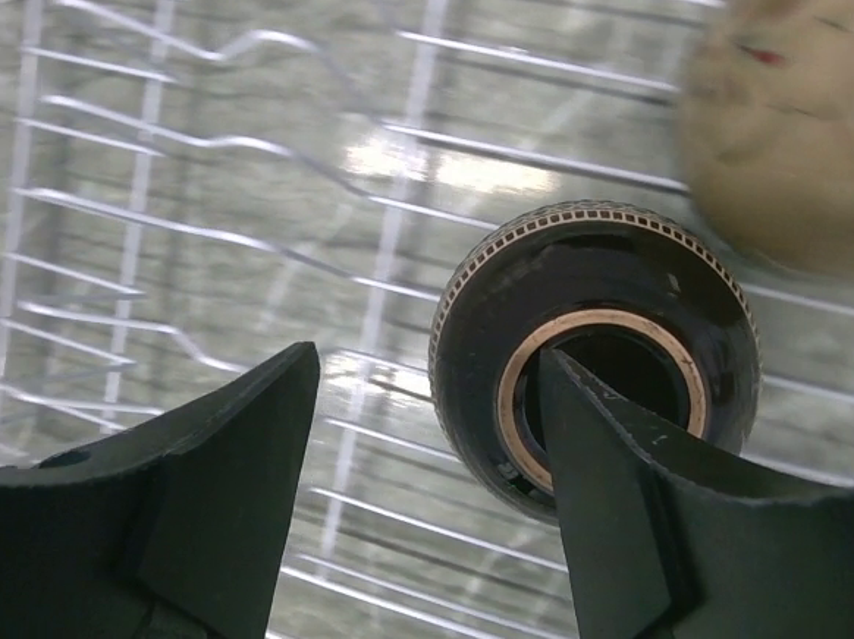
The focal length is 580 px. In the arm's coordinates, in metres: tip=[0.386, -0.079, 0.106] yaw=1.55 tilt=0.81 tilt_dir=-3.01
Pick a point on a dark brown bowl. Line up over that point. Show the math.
Dark brown bowl: at (592, 353)
Going straight down, the gripper lands at: (440, 346)
Gap right in the picture ≈ 0.042 m
Gap up in the picture ≈ 0.002 m
Picture right, in the arm's axes = (cos(yaw), sin(yaw)) = (cos(1.55), sin(1.55)) = (0.021, 1.000)
Picture up, in the arm's axes = (-sin(yaw), cos(yaw)) = (-1.000, 0.021)
Move = gap right · picture right + gap up · picture up = 0.042 · (0.021, 1.000) + 0.002 · (-1.000, 0.021) = (-0.001, 0.042) m
Target = tip + move = (0.386, -0.079) + (-0.001, 0.042) = (0.385, -0.037) m
Distance to move = √((-0.001)² + 0.042²) = 0.042 m
Already lined up (within 0.02 m)? 0.042 ≥ 0.02, so no
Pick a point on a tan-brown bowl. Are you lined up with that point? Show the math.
Tan-brown bowl: at (803, 97)
Going straight down, the gripper lands at: (440, 346)
Gap right in the picture ≈ 0.093 m
Gap up in the picture ≈ 0.067 m
Picture right, in the arm's axes = (cos(yaw), sin(yaw)) = (cos(1.55), sin(1.55)) = (0.021, 1.000)
Picture up, in the arm's axes = (-sin(yaw), cos(yaw)) = (-1.000, 0.021)
Move = gap right · picture right + gap up · picture up = 0.093 · (0.021, 1.000) + 0.067 · (-1.000, 0.021) = (-0.065, 0.094) m
Target = tip + move = (0.386, -0.079) + (-0.065, 0.094) = (0.321, 0.015) m
Distance to move = √((-0.065)² + 0.094²) = 0.114 m
Lined up (within 0.02 m)? 0.114 ≥ 0.02, so no
